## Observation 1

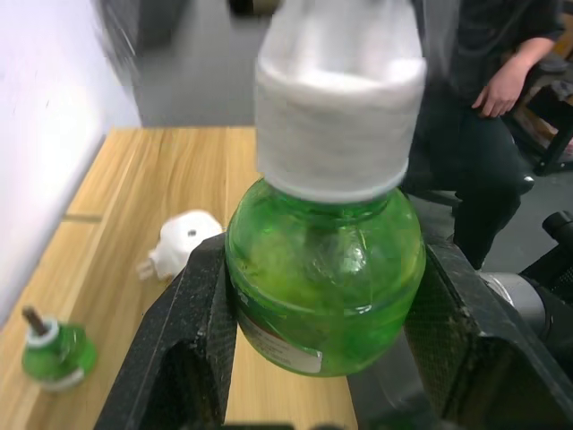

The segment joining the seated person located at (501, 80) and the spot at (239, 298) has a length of 40 inches.
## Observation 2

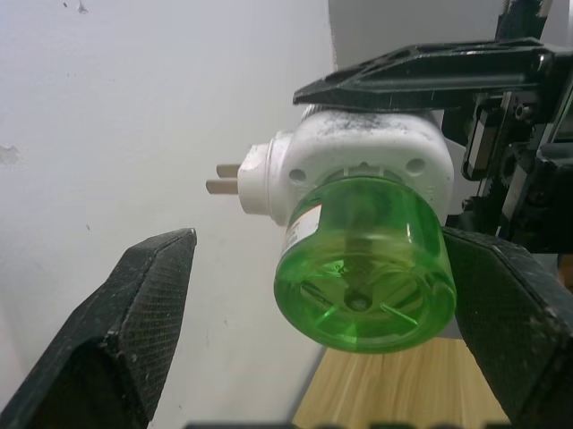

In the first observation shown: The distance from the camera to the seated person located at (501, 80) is 34 inches.
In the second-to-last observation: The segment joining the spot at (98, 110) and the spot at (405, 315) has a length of 24 inches.
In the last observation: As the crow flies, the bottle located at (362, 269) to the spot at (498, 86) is 3 inches.
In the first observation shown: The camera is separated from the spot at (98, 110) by 22 inches.
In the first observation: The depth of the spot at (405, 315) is 3 inches.
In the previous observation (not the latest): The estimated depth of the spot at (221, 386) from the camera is 3 inches.
